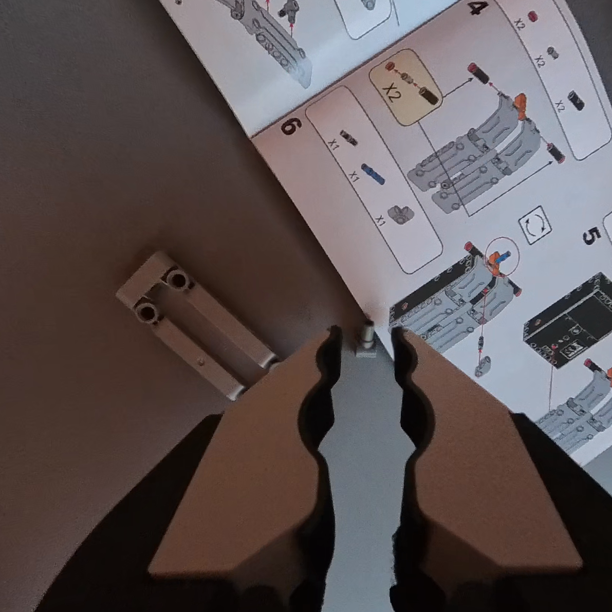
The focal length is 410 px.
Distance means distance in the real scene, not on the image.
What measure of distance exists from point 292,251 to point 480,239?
73 mm

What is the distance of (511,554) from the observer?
5.6 centimetres

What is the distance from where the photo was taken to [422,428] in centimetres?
9.4

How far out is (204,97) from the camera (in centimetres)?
17.0

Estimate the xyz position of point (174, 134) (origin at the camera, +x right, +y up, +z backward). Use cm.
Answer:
(-4.4, 5.9, -17.0)

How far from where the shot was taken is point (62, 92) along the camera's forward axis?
0.172m

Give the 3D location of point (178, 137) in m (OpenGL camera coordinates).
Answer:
(-0.043, 0.058, -0.170)

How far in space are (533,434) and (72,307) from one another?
0.531 ft

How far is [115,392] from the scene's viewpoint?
16.8 cm

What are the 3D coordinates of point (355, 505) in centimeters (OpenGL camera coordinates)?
(2.1, -8.4, -16.1)

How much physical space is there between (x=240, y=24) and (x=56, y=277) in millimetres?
107

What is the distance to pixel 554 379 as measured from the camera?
15.7 centimetres

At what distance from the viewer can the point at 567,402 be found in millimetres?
156

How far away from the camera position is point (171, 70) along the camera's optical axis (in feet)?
0.560

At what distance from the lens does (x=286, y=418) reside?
93mm

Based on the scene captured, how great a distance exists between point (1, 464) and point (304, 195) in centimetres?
15.1
